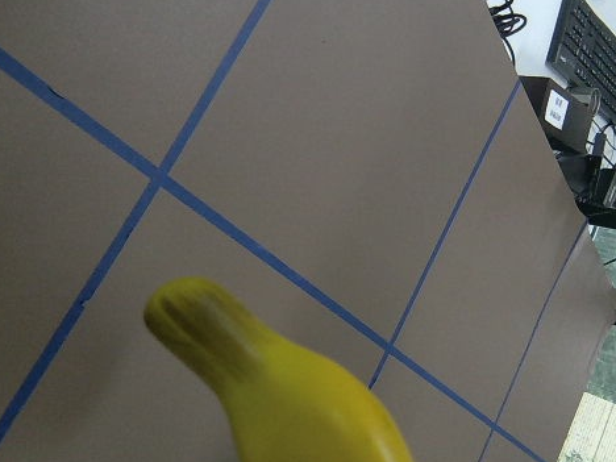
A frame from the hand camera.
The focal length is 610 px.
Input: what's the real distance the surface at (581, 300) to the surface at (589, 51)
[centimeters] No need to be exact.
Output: About 48 centimeters, straight-line.
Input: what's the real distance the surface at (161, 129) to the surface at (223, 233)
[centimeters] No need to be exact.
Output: About 11 centimeters, straight-line.
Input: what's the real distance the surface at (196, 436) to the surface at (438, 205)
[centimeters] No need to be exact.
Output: About 39 centimeters, straight-line.
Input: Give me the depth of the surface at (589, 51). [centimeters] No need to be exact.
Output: The depth is 117 centimeters.
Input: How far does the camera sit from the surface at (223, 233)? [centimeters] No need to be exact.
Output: I'd estimate 50 centimeters.
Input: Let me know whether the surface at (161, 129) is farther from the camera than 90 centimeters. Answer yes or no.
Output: no
